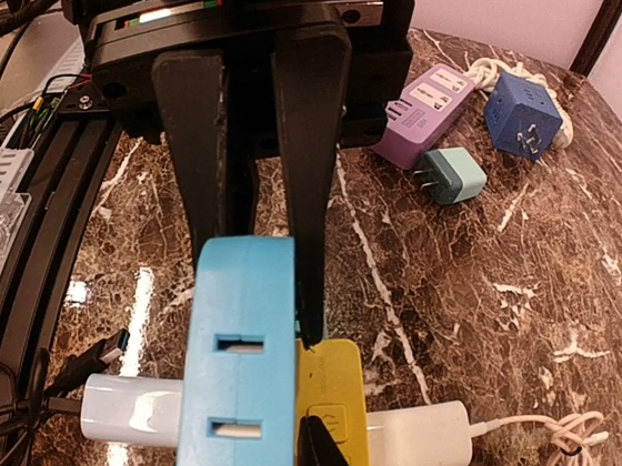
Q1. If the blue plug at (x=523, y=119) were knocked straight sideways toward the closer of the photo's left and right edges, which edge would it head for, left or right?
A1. Right.

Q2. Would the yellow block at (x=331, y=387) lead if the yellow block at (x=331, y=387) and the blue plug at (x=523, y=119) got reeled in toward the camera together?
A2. Yes.

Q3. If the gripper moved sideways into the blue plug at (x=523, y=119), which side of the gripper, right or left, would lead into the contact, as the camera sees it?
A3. Right.

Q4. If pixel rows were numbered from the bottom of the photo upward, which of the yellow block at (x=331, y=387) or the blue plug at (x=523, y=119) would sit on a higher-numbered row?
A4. The blue plug.

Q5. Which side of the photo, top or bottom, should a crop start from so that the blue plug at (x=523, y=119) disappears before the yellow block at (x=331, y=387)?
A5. Top.

